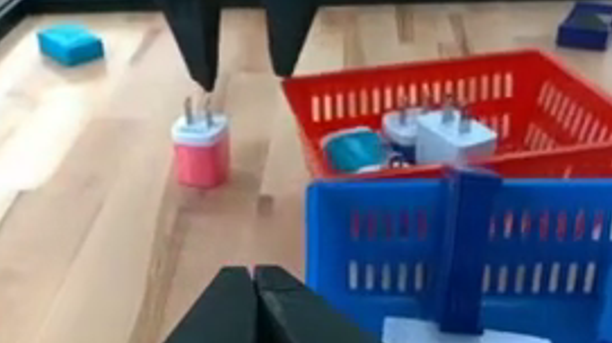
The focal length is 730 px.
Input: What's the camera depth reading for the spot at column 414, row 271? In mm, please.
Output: Approximately 334 millimetres.
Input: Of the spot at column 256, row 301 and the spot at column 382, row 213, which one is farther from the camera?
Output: The spot at column 382, row 213.
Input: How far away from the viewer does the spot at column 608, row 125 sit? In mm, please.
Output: Approximately 369 millimetres.
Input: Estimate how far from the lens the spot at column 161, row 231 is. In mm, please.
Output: Approximately 387 millimetres.
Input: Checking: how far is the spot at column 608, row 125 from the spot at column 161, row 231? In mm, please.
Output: Approximately 225 millimetres.
